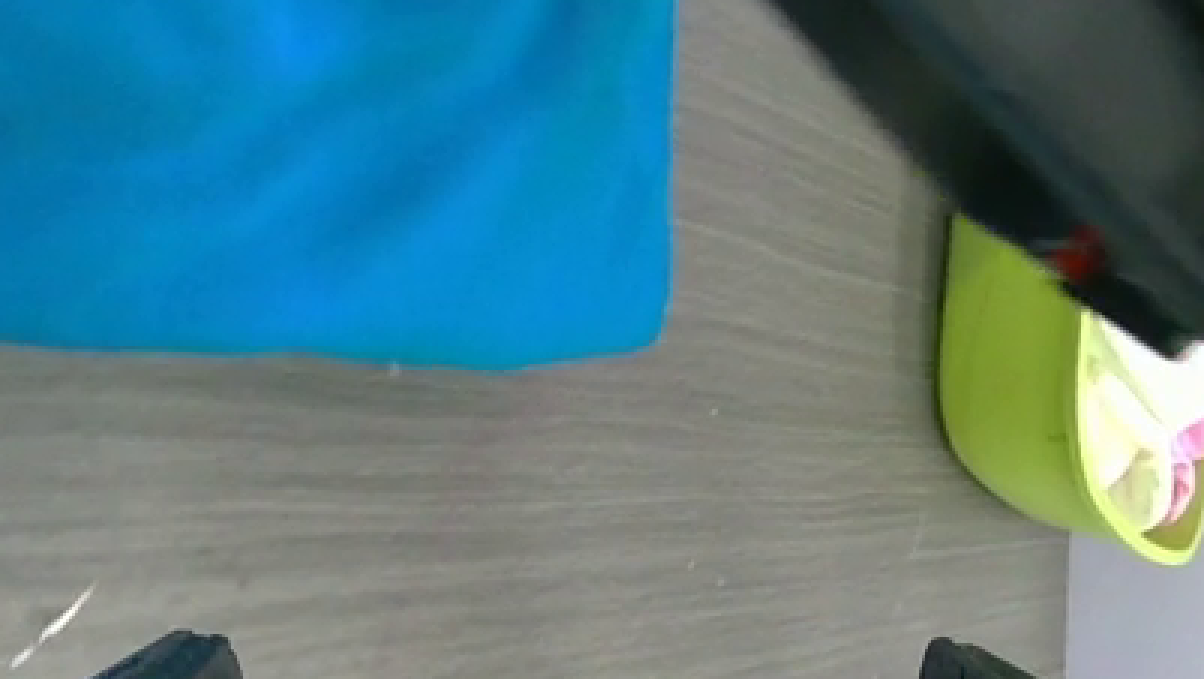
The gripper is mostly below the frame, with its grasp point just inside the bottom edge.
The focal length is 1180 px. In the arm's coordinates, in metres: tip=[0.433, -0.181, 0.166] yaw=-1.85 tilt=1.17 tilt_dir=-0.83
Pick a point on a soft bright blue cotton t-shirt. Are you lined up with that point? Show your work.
Soft bright blue cotton t-shirt: at (82, 70)
Where the gripper would land, going straight down: (21, 620)
Offset right in the image ~ -0.021 m (measured in the arm's xy plane; from this camera angle, the point appears right of the landing spot)
Offset up in the image ~ 0.091 m
Image right, in the arm's axes = (cos(yaw), sin(yaw)) = (cos(-1.85), sin(-1.85)) = (-0.276, -0.961)
Image up, in the arm's axes = (-sin(yaw), cos(yaw)) = (0.961, -0.276)
Move = offset right * image right + offset up * image up = -0.021 * (-0.276, -0.961) + 0.091 * (0.961, -0.276) = (0.093, -0.005) m
Target = tip + move = (0.433, -0.181) + (0.093, -0.005) = (0.526, -0.186) m
Length of the move = sqrt(0.093**2 + (-0.005)**2) = 0.093 m
Lined up (within 0.02 m)? 0.093 >= 0.02, so no
